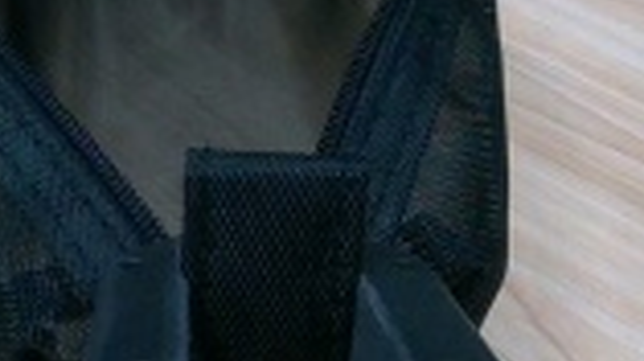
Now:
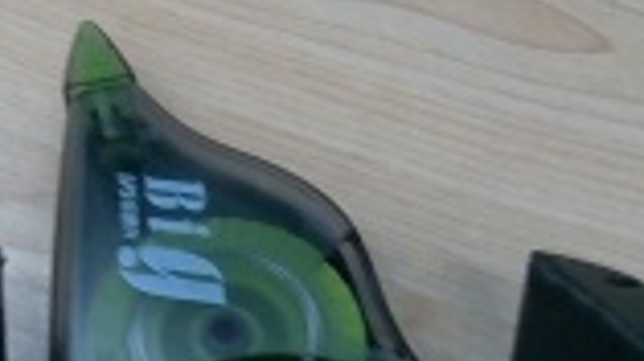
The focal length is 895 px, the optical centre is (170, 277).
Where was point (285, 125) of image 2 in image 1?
out of view
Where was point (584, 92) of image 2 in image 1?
out of view
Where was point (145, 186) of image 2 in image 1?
out of view
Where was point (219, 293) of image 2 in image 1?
out of view
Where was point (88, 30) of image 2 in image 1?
out of view
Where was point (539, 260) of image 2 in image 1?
on the gripper
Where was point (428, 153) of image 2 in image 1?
out of view
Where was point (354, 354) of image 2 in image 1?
out of view
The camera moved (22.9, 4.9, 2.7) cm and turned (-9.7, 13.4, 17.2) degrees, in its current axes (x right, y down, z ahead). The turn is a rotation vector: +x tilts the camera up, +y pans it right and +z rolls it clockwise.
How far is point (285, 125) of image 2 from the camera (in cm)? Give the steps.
Same point in image 1: out of view, so can't triangulate
Depth by eye ≈ 13.0 cm
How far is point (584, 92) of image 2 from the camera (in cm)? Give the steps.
Same point in image 1: out of view, so can't triangulate
Depth by eye ≈ 13.4 cm
